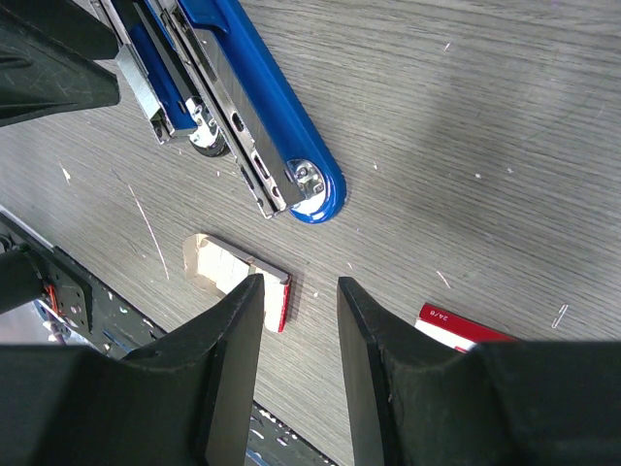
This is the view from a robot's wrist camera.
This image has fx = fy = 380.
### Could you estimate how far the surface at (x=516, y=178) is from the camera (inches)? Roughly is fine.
6 in

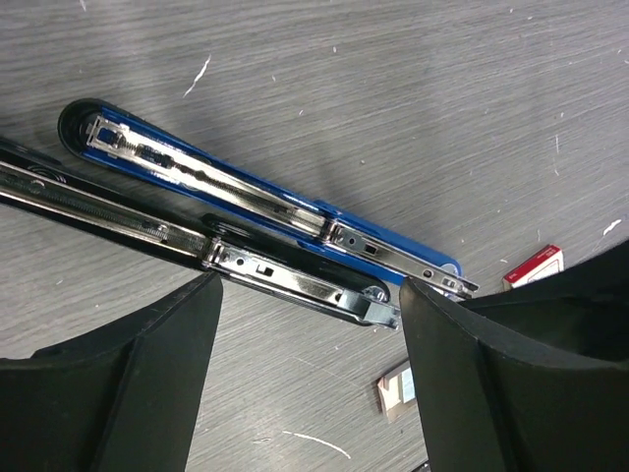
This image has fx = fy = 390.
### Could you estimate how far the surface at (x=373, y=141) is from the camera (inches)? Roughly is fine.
10 in

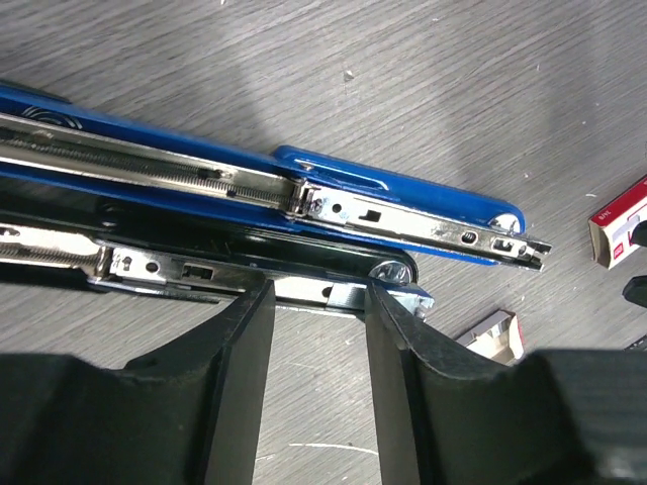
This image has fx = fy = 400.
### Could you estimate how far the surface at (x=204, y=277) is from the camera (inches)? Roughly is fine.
6 in

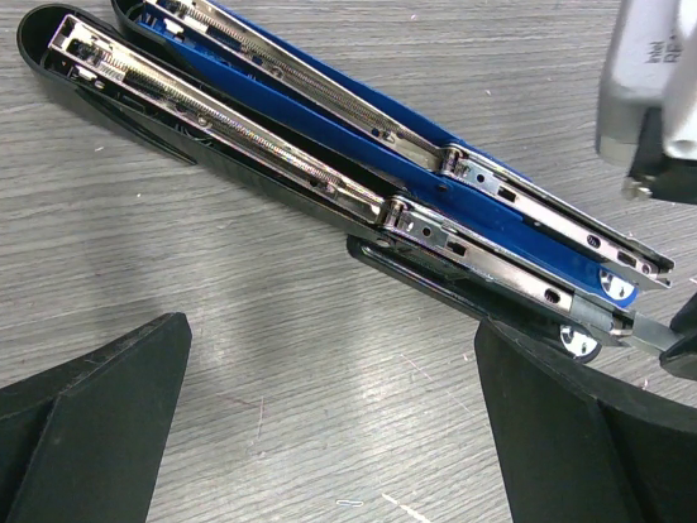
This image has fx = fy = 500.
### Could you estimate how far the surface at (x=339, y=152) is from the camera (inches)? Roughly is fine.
8 in

